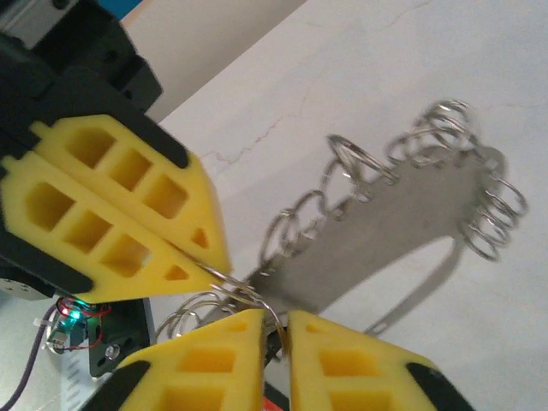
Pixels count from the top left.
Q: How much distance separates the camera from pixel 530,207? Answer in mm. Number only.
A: 225
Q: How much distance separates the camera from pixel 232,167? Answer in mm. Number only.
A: 400
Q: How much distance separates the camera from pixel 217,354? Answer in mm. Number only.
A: 70
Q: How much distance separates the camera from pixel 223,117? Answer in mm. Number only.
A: 463
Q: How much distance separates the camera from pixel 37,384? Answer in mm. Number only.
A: 374
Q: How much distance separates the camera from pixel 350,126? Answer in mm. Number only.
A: 342
